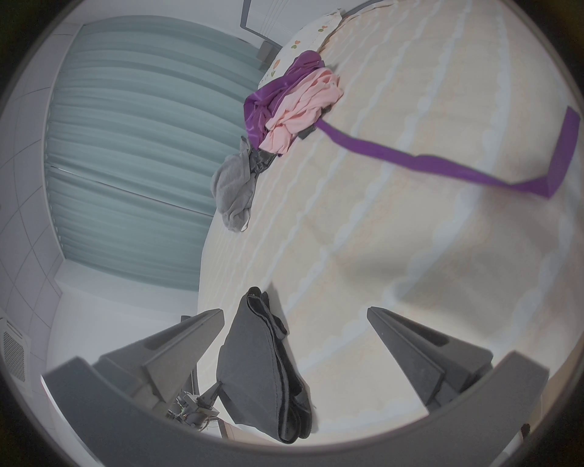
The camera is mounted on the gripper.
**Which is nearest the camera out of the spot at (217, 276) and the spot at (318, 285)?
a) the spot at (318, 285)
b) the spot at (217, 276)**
a) the spot at (318, 285)

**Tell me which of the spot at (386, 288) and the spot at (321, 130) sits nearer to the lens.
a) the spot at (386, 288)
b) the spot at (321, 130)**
a) the spot at (386, 288)

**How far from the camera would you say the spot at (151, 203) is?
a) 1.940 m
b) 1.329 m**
b) 1.329 m

